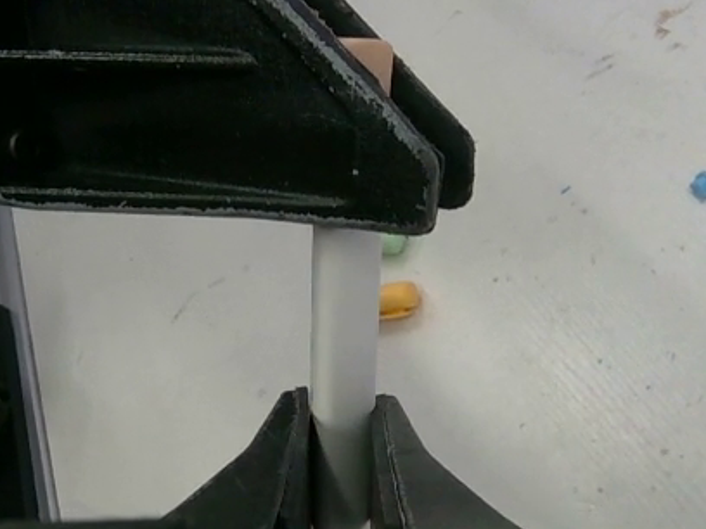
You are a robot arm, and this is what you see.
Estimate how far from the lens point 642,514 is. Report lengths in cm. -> 27.3
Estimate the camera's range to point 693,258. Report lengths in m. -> 0.321
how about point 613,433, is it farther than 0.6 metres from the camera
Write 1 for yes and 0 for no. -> 0
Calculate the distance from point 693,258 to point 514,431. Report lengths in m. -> 0.117
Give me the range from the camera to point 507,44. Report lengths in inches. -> 17.7
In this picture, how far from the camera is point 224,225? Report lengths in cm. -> 46.9
